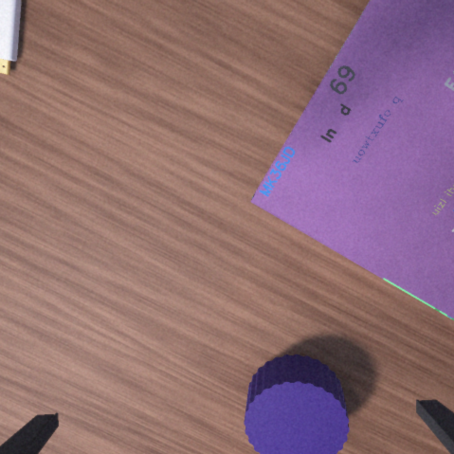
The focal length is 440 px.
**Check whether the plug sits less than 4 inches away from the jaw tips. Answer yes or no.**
No

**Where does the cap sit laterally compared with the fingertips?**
1.2 inches right, more or less.

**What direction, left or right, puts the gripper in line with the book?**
Hmm, right.

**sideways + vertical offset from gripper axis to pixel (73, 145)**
Just 3.3 inches left and 3.5 inches up.

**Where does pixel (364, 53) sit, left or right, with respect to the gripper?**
I'd say right.

